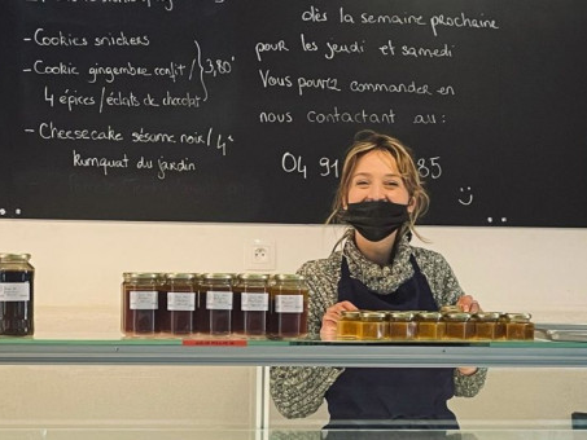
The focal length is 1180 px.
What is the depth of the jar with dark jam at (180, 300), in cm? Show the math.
Edges: (180, 272), (180, 335)
Physical size ≈ 14.3 cm
Size in the image = 335 − 272 = 63 px
Distance from the camera = focal length × physical size ÷ size in the image = 1180 × 14.3 ÷ 63 = 267.8 cm
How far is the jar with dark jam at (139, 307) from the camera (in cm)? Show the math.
Edges: (141, 272), (141, 335)
Physical size ≈ 14.3 cm
Size in the image = 335 − 272 = 63 px
Distance from the camera = focal length × physical size ÷ size in the image = 1180 × 14.3 ÷ 63 = 267.8 cm
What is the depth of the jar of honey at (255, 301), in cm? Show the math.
Edges: (252, 273), (254, 335)
Physical size ≈ 14.4 cm
Size in the image = √((254 − 252)² + (335 − 273)²) = 62 px
Distance from the camera = focal length × physical size ÷ size in the image = 1180 × 14.4 ÷ 62 = 274.1 cm
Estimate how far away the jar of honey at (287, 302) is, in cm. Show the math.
Edges: (287, 274), (286, 337)
Physical size ≈ 14.6 cm
Size in the image = √((287 − 286)² + (337 − 274)²) = 63 px
Distance from the camera = focal length × physical size ÷ size in the image = 1180 × 14.6 ÷ 63 = 273.5 cm
